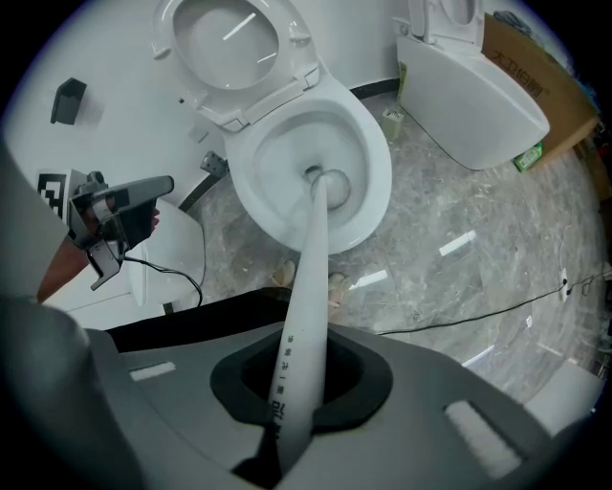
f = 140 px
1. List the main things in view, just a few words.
Toilets, white tube, cardboard box, cable, handheld device
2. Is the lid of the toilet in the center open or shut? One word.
Open
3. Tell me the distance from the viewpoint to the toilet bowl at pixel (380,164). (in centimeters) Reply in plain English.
Somewhere near 21.5 cm.
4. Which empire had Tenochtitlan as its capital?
The Aztec Empire
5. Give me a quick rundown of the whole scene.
A fisheye view looks down at a white toilet on a shiny grey marble-look floor, with a long white tube reaching into it. Another white toilet and a cardboard box are at the upper right. A handheld device with a cable is on the left, and grey gripper parts fill the bottom.
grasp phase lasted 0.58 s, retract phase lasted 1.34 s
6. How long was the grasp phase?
0.58 s
